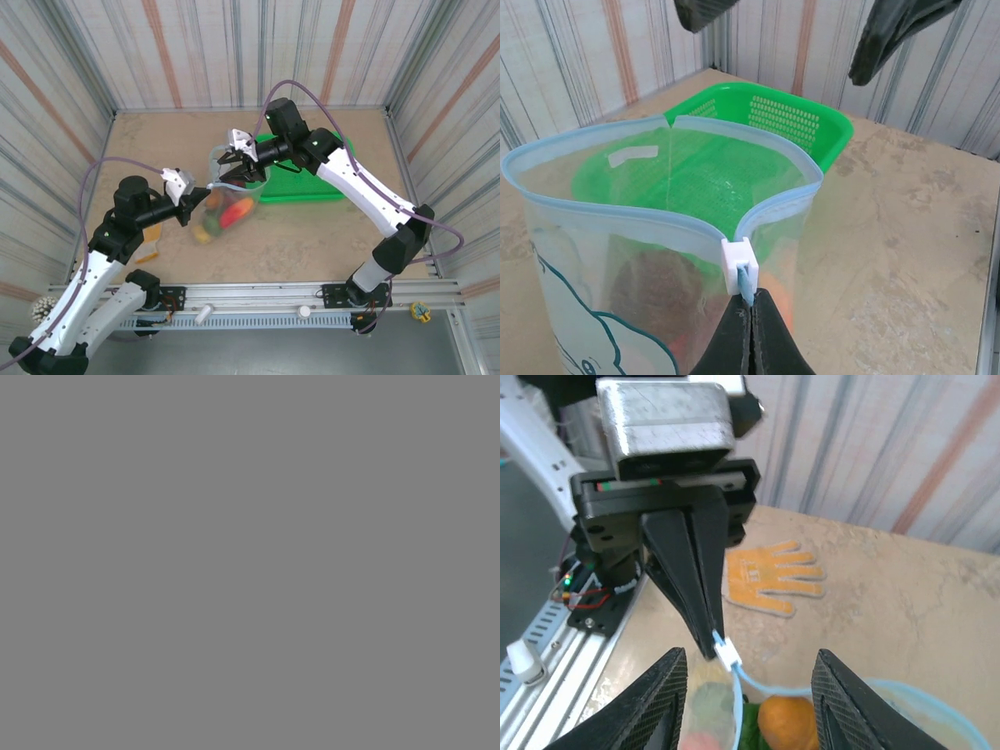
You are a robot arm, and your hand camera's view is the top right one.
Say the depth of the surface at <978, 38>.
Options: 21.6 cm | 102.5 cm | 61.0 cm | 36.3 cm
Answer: 61.0 cm
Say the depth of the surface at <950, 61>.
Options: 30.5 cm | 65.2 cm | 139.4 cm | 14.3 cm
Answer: 65.2 cm
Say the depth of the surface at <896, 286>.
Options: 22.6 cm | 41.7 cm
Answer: 41.7 cm
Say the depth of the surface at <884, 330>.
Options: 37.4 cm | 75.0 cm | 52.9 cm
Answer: 37.4 cm
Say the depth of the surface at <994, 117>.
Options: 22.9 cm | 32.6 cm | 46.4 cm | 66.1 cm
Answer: 66.1 cm
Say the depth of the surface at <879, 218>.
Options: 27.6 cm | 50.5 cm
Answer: 50.5 cm
